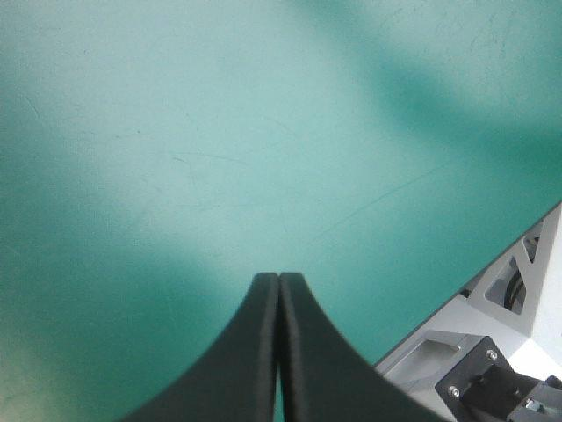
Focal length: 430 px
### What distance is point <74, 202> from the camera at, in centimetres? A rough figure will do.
About 28 cm.

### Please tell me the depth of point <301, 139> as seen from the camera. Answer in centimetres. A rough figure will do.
I'd say 32 cm.

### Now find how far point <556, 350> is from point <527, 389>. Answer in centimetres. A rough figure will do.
Close to 22 cm.

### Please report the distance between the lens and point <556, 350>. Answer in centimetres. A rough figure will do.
Around 50 cm.

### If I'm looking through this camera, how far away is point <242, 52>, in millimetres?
It's 321 mm away.

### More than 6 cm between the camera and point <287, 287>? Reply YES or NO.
YES

